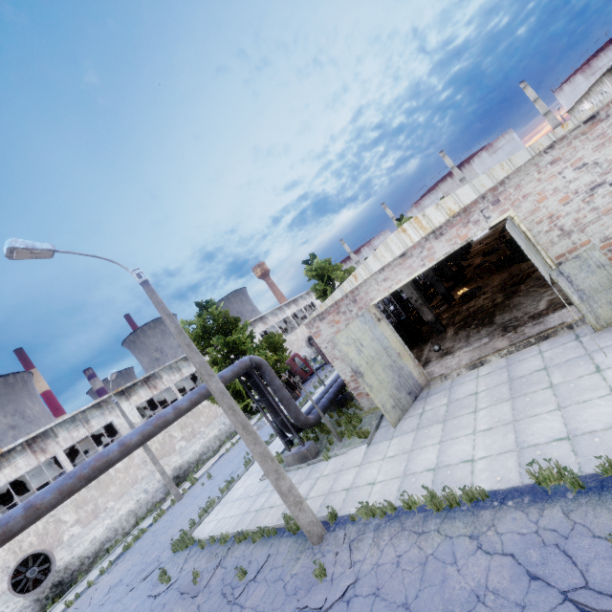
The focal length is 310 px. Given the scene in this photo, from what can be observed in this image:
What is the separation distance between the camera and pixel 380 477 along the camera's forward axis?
896 cm

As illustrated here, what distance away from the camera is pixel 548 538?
473 cm

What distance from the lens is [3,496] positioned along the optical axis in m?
29.8

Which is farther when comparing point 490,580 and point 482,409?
point 482,409

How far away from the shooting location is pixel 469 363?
1152cm

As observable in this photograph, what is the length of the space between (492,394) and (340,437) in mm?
6554

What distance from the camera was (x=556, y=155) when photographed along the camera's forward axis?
8.64m

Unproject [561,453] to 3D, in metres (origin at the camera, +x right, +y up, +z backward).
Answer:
(4.91, -2.84, -5.88)

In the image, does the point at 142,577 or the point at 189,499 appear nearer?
the point at 142,577

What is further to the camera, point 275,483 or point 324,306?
point 324,306

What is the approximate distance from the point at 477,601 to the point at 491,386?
6.12 m

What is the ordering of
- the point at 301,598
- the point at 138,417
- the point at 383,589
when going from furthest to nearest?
1. the point at 138,417
2. the point at 301,598
3. the point at 383,589

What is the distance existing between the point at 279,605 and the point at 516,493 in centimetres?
581

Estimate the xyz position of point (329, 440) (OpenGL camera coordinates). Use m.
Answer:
(1.03, -5.89, -13.42)

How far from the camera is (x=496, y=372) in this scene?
394 inches

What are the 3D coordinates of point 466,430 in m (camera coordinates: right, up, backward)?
(4.37, -3.40, -8.34)

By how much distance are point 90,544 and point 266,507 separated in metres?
18.3

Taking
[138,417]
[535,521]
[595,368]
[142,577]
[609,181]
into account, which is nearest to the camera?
[535,521]

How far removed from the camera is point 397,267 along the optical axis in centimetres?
1173

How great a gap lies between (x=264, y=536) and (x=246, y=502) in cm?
407

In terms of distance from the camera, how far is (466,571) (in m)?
5.08

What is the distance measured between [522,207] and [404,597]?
405 inches

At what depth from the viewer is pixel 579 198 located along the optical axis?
8.67 meters
